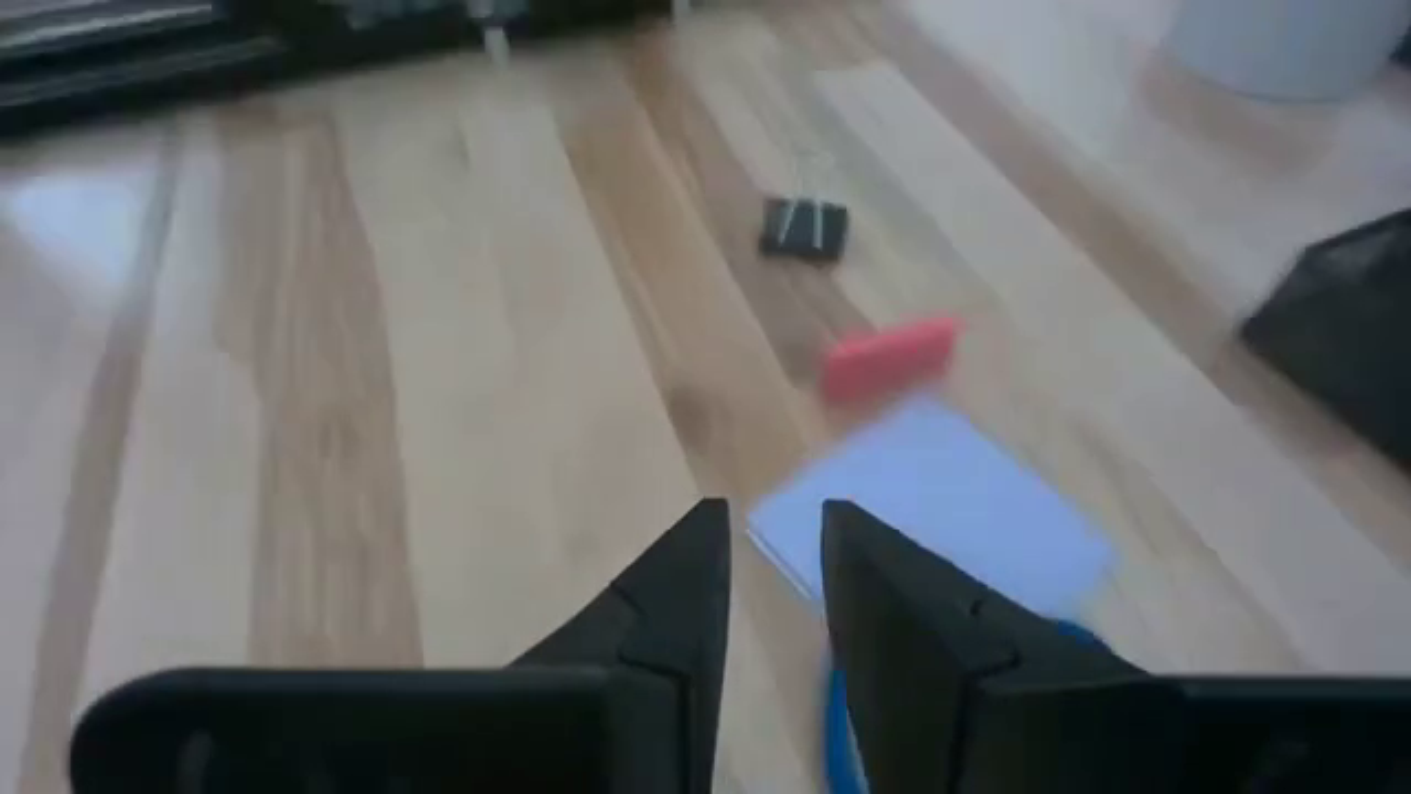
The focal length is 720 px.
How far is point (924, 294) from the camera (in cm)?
26.5
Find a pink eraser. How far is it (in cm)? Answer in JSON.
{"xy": [878, 362], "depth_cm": 23.5}
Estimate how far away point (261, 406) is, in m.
0.245
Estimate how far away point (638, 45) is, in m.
0.385
